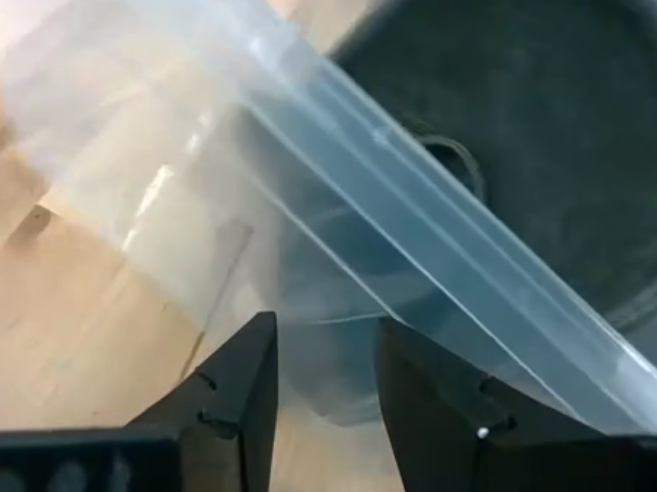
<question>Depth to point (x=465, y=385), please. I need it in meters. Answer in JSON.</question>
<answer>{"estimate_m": 0.073}</answer>
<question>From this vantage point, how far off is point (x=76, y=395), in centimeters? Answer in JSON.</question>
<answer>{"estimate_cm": 16.5}</answer>
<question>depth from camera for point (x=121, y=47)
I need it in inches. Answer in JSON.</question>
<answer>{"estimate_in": 9.7}</answer>
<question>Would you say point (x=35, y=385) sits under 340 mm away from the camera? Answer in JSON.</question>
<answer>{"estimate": true}</answer>
